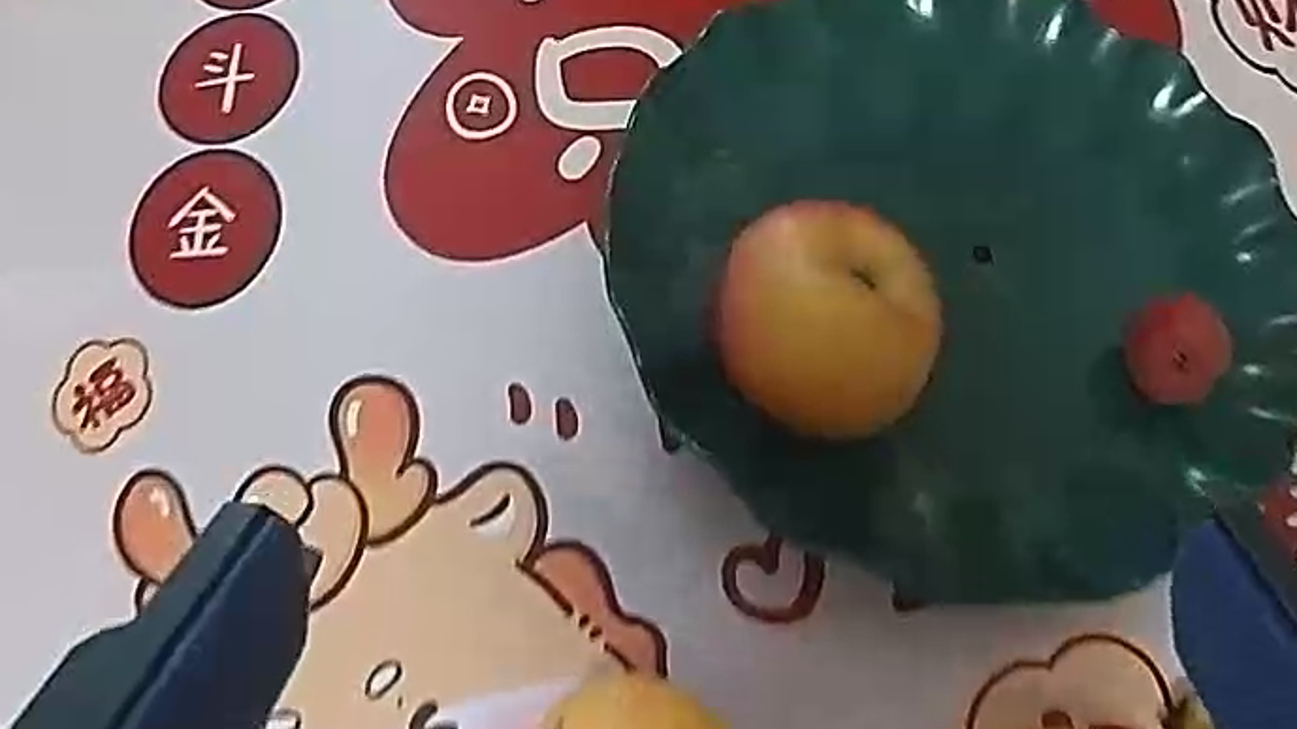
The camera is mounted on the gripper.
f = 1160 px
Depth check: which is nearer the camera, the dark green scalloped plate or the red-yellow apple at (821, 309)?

the red-yellow apple

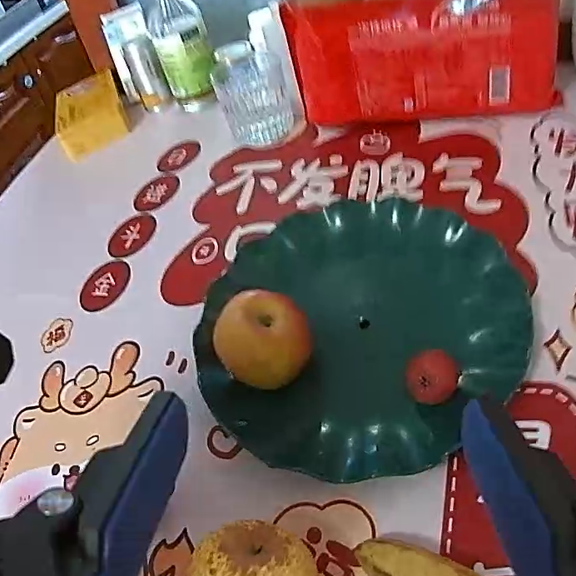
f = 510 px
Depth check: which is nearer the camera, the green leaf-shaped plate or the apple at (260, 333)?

the apple

